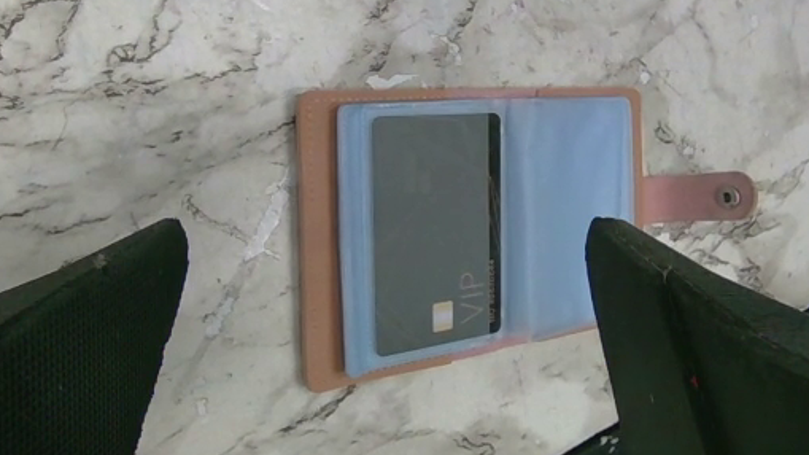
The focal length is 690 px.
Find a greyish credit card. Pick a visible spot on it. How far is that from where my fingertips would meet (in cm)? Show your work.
Where the fingertips would meet: at (386, 233), depth ≈ 14.9 cm
Greyish credit card: at (434, 150), depth ≈ 25.1 cm
Ahead = object depth - fingertip depth = 25.1 - 14.9 = 10.2 cm
Right of the fingertips ≈ 1.3 cm
Down from the fingertips ≈ -1.7 cm
Straight-line distance = √(ahead² + right² + down²) = √(10.2² + 1.3² + (-1.7)²) = 10.4 cm
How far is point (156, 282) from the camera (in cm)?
13.0
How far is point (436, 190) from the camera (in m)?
0.25
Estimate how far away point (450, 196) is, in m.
0.26
